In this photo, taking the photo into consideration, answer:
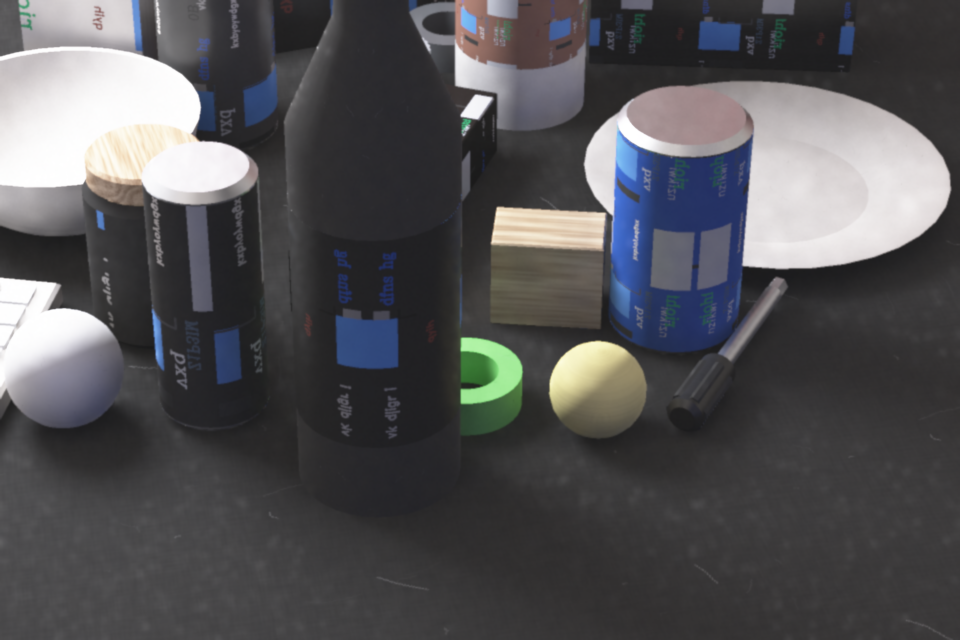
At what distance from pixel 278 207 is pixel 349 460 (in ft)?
0.898

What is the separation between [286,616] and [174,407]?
14.9 centimetres

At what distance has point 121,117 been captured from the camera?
53.43 inches

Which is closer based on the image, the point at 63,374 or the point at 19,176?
the point at 63,374

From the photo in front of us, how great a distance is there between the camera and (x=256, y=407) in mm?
1156

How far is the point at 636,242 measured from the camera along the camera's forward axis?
1.178 meters

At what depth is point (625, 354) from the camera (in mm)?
1137

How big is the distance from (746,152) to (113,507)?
344 millimetres

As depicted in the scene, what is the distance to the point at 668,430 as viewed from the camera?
1.158 meters

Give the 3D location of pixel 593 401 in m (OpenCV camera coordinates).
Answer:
(0.053, 0.038, 1.124)

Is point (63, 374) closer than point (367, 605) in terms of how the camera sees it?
No

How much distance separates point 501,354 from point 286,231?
18.3 cm

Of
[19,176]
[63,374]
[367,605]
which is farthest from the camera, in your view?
[19,176]

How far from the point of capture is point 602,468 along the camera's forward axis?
113.3cm

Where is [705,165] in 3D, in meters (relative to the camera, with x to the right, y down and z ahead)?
(0.107, -0.073, 1.144)

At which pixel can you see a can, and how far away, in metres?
[679,219], 1.160 metres

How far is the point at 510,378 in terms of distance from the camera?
45.67 inches

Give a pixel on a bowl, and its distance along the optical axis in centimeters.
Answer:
(67, 119), 136.1 centimeters

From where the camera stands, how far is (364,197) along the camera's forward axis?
1005 mm
